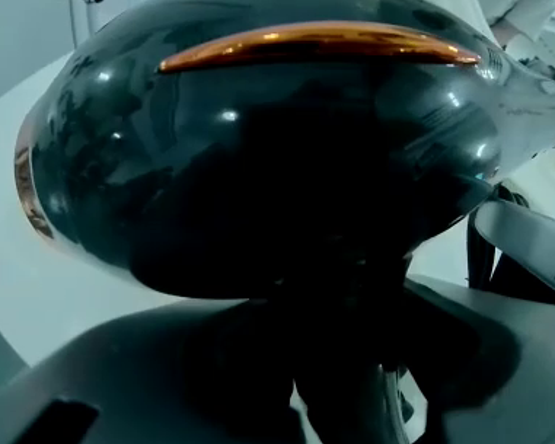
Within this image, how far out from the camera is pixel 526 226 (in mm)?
62

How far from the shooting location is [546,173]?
20.9cm

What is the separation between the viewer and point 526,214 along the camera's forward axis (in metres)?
0.063

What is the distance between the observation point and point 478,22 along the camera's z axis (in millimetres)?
116
